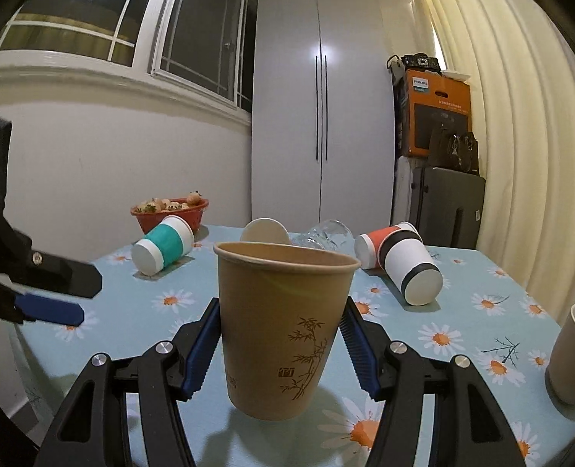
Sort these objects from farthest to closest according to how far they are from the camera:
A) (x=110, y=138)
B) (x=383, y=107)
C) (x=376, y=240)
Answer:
(x=383, y=107)
(x=110, y=138)
(x=376, y=240)

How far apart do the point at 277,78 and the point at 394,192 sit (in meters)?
1.16

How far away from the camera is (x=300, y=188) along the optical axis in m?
1.61

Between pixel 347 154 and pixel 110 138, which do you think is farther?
pixel 347 154

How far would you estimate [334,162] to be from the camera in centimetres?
151.0

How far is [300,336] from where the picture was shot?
0.09 metres

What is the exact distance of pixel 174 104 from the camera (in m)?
0.82

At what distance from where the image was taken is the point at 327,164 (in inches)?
59.88

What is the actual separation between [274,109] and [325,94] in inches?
14.48

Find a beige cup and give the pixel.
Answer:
(569, 354)

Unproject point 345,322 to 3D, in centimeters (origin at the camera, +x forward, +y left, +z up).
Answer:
(10.4, -2.8, -4.2)

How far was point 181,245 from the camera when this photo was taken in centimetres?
34.4

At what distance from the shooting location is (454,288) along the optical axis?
0.28 m

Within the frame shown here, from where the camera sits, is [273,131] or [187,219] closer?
[187,219]

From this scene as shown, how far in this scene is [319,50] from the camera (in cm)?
129.8

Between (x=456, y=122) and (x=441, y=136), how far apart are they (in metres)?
0.25

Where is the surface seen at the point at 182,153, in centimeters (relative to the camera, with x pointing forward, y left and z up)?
(94.9, 47.1, 36.8)

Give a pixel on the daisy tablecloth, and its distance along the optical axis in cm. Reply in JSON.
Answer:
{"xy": [160, 327], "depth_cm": 20.0}

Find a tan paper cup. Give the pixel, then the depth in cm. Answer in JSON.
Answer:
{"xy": [282, 335], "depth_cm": 8.4}

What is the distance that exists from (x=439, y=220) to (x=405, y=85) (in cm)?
81.8
